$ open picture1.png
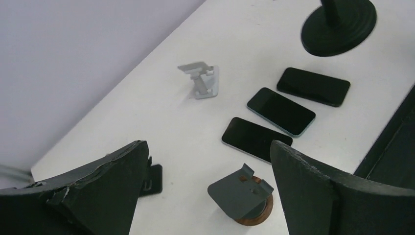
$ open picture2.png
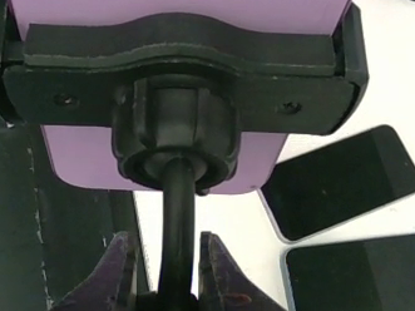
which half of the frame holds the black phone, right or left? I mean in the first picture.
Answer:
Right.
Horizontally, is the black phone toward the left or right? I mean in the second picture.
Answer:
Right.
